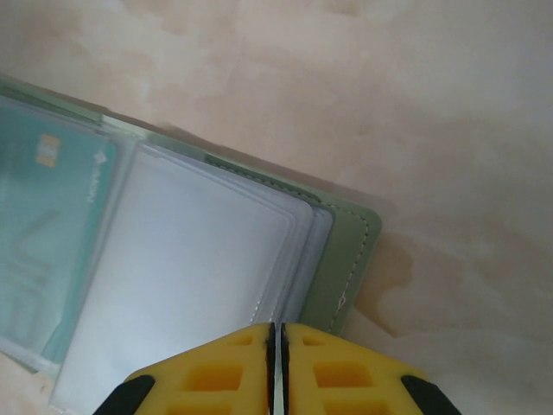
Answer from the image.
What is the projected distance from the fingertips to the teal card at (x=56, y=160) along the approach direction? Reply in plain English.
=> Looks like 0.049 m.
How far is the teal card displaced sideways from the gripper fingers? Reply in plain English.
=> It comes to 0.080 m left.
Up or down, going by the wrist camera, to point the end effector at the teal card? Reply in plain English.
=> The answer is up.
